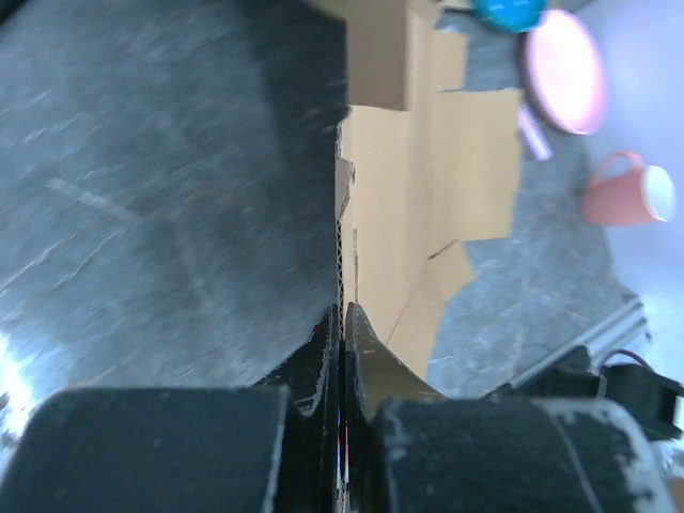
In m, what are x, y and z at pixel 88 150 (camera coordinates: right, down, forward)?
(-0.201, -0.084, 0.321)

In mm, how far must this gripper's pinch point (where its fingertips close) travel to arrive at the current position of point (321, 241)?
275

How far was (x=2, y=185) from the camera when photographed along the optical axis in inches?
11.51

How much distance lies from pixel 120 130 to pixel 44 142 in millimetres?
53

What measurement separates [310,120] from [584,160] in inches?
20.06

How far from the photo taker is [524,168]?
0.61 m

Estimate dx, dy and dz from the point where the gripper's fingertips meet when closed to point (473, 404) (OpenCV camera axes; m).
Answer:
(0.012, -0.007, -0.116)

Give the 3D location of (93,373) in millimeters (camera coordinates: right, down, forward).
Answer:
(-190, 86, 310)

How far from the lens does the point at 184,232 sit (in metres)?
0.35

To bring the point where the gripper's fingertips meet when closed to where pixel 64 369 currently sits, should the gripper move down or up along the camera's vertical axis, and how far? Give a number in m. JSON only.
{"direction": "down", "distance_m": 0.062}

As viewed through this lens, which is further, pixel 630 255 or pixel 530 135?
pixel 630 255

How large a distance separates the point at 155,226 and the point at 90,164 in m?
0.07

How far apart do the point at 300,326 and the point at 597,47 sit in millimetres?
693

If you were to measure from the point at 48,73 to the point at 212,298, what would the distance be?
21.1cm

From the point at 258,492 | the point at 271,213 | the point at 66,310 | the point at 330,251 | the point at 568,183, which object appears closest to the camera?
the point at 258,492

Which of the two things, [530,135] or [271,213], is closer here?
[271,213]

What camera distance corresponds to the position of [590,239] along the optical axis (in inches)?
26.89

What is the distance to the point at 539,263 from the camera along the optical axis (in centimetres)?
60.5

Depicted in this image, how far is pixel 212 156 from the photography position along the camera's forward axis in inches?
14.63

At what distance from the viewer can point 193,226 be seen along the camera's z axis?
14.10 inches

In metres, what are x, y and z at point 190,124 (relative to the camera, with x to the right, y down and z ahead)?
(-0.138, -0.117, 0.365)

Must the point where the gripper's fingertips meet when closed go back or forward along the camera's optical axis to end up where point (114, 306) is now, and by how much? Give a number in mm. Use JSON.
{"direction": "forward", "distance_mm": 172}

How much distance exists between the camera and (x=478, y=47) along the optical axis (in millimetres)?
577

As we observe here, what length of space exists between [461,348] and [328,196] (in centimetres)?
24.8

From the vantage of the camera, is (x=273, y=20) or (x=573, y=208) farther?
(x=573, y=208)

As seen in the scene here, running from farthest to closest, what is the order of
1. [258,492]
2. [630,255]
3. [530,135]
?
[630,255] → [530,135] → [258,492]

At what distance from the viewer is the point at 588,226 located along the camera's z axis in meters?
0.68
